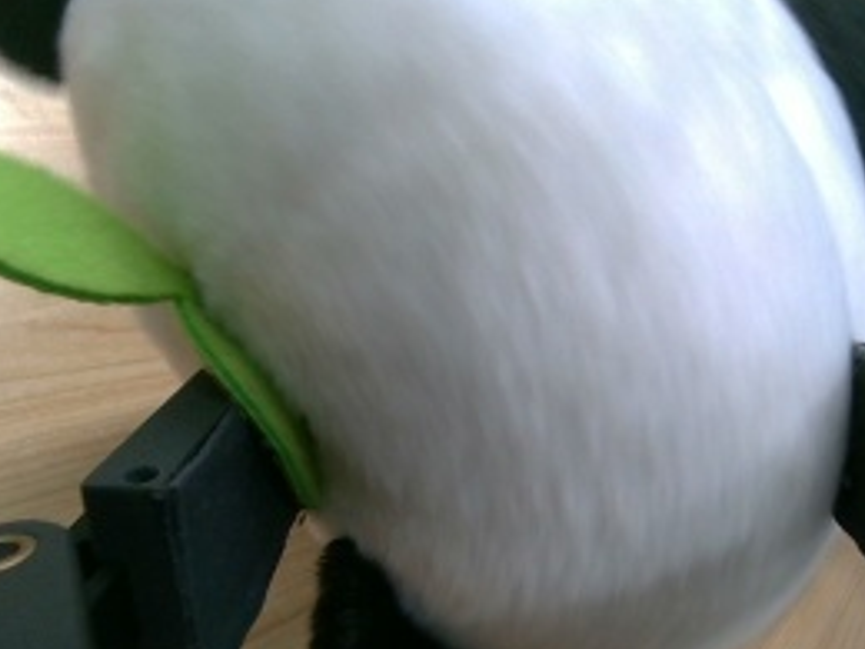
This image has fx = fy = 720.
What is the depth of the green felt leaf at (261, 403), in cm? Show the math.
Real span ≈ 2.6 cm
Edge pixels: (190, 299), (318, 486)
Span in pixels = √((318 − 190)² + (486 − 299)²) = 227 px
Depth = focal length × real span / span in pixels = 720 × 2.6 / 227 = 8.2 cm
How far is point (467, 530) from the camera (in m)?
0.090
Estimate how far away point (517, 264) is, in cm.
6.7
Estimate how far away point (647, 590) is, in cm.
9.2
